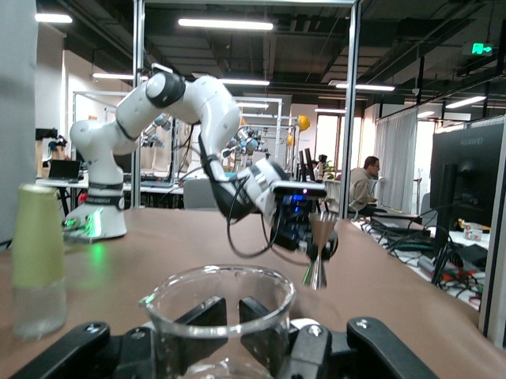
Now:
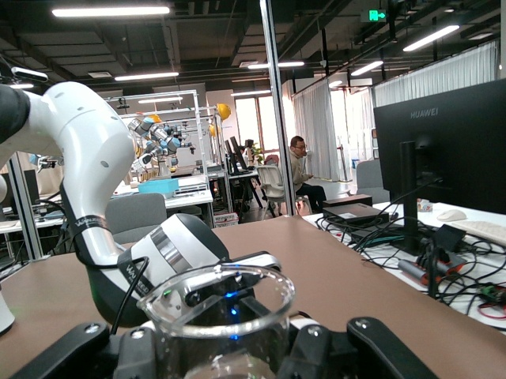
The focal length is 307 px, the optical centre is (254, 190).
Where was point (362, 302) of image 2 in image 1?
[373, 275]
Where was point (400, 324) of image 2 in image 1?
[396, 291]
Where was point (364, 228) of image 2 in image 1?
[402, 236]
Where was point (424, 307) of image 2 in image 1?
[422, 287]
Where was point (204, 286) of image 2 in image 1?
moved
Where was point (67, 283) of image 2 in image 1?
[156, 223]
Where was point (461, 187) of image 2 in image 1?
[491, 209]
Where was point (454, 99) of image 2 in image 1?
[497, 131]
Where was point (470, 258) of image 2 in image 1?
hidden
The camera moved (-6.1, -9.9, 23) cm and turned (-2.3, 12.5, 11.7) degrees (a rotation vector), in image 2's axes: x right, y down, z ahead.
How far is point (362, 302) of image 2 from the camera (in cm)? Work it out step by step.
Match in image 1: (373, 275)
Lens distortion: small
Corrected for the turn = (373, 275) rotated by (2.3, -12.5, -11.7) degrees = (313, 240)
Disparity in y = 240 - 302 = -62 px
Pixels from centre = 240 - 190 = 50 px
Depth = (focal length * move down - pixels from centre * move ahead) / disparity = (307 * (-9.9) - 50 * 23) / (-62) = (-3039.3 - 1150) / (-62) = -4189.3 / (-62) = 67.6 cm
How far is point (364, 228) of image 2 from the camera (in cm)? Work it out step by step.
Match in image 1: (402, 236)
Lens distortion: small
Corrected for the turn = (402, 236) rotated by (2.3, -12.5, -11.7) degrees = (331, 199)
Disparity in x = 331 - 364 = -33 px
Pixels from centre = 331 - 254 = 77 px
Depth = (focal length * move right - pixels from centre * move ahead) / disparity = (307 * (-6.1) - 77 * 23) / (-33) = (-1872.7 - 1771) / (-33) = -3643.7 / (-33) = 110.4 cm
